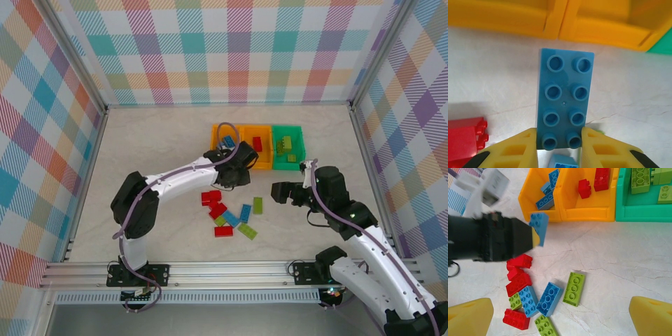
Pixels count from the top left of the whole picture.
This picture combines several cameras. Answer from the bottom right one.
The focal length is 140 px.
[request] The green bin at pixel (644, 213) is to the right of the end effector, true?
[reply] Yes
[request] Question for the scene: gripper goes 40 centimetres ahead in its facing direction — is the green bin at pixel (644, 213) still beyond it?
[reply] No
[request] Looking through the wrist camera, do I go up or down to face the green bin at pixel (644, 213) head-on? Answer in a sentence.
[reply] In the gripper's camera frame, the direction toward the green bin at pixel (644, 213) is up.
